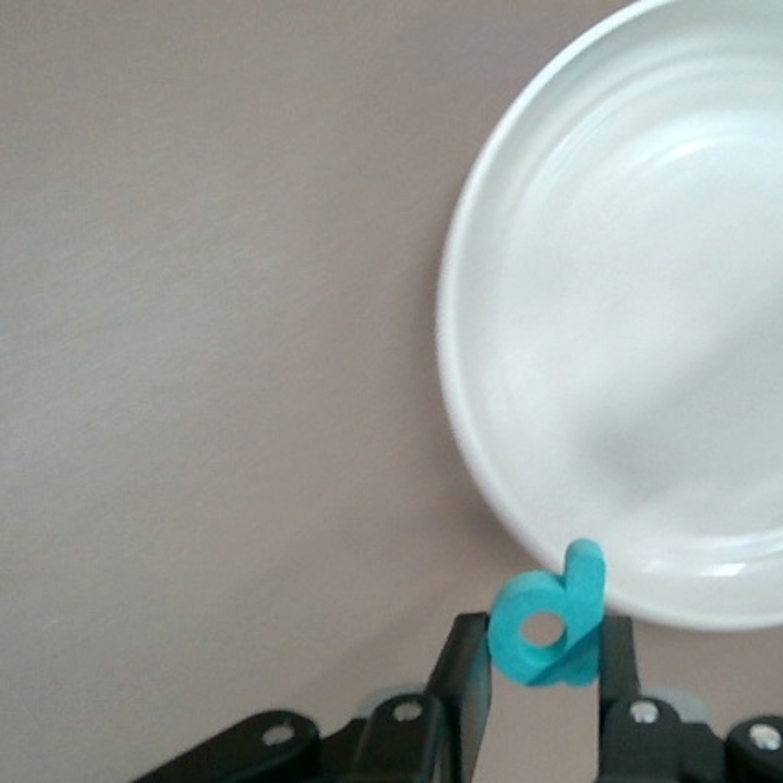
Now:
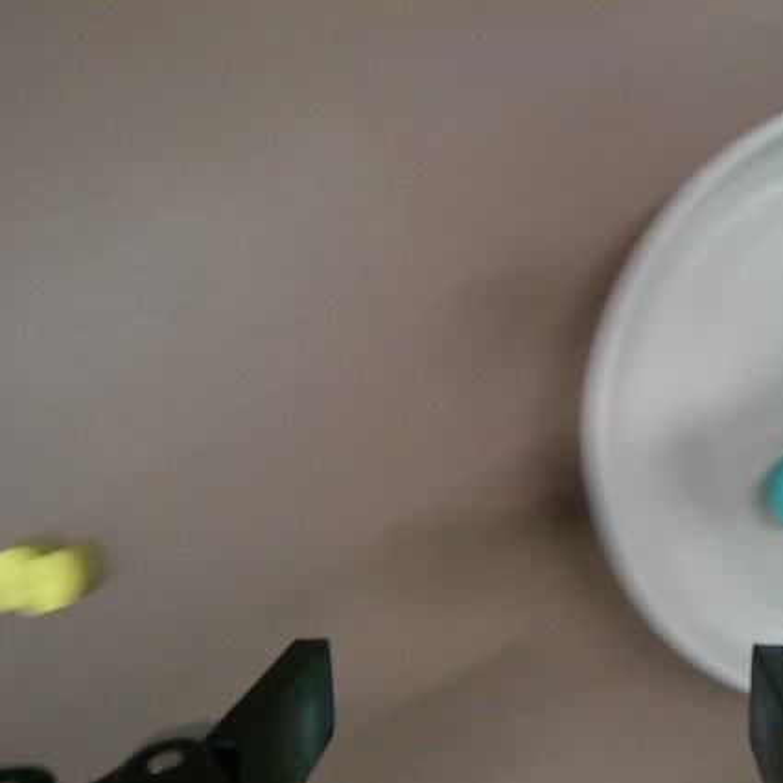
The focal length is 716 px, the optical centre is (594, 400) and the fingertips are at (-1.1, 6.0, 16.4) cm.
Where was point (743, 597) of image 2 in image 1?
[664, 530]
